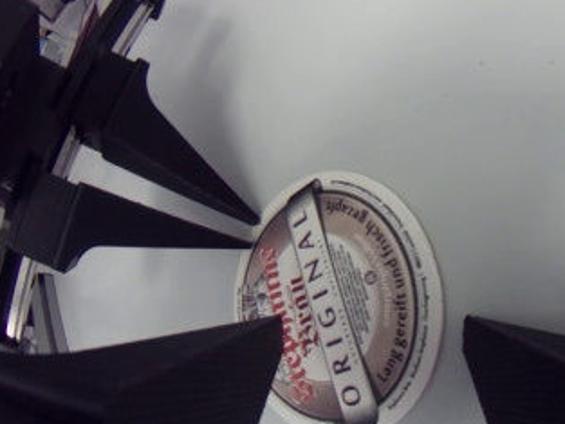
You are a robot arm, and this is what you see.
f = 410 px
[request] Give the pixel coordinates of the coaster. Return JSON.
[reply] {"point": [343, 302]}
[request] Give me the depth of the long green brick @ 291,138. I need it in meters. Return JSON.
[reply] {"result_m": null}
